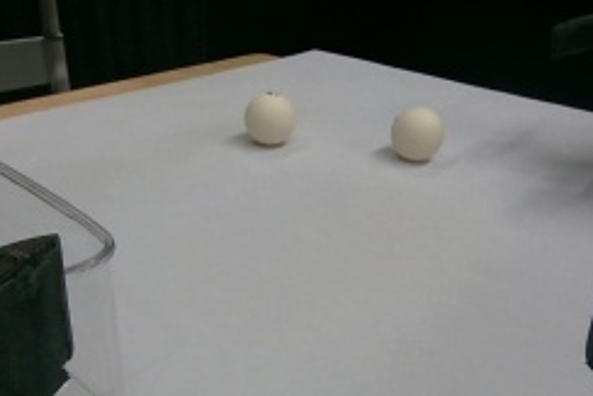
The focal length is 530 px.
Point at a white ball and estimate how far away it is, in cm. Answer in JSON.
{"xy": [270, 115], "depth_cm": 40.1}
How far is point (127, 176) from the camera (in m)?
0.359
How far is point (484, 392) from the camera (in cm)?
21.4
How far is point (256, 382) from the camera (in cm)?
21.0
